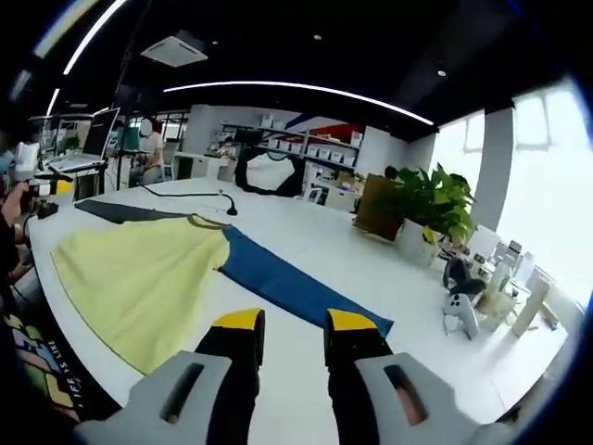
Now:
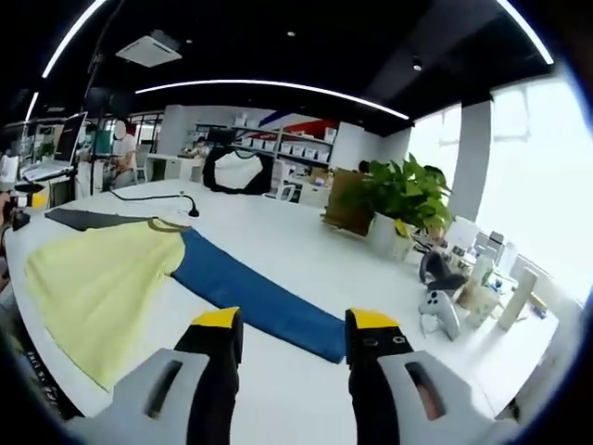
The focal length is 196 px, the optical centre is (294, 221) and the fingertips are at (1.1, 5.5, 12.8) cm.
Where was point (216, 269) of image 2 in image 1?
[262, 266]
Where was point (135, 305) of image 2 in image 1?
[186, 297]
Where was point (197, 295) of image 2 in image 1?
[248, 289]
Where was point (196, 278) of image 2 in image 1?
[244, 274]
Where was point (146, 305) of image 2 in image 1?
[197, 298]
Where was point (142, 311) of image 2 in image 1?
[193, 303]
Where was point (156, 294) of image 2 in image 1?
[205, 287]
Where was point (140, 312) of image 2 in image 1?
[192, 304]
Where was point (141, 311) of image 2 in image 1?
[192, 303]
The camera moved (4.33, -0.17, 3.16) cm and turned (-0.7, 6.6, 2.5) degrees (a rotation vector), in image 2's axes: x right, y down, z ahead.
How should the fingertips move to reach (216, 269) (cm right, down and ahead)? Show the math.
Match in image 1: (262, 266)
Lens distortion: too large to triangulate
Depth by eye ≈ 34.0 cm
Right of the camera ≈ -14.6 cm
Down from the camera ≈ 9.0 cm
From the fingertips = (right, down, depth) − fingertips = (-14.6, 9.0, 34.0) − (1.1, 5.5, 12.8) = (-15.7, 3.5, 21.2) cm
Between the fingers? no
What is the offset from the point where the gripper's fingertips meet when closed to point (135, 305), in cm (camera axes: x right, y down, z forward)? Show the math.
Match in image 1: (186, 297)
Lens distortion: too large to triangulate
Depth by eye ≈ 18.2 cm
Right of the camera ≈ -21.6 cm
Down from the camera ≈ 11.4 cm
From the fingertips = (right, down, depth) − fingertips = (-21.6, 11.4, 18.2) − (1.1, 5.5, 12.8) = (-22.7, 5.9, 5.4) cm
Between the fingers? no
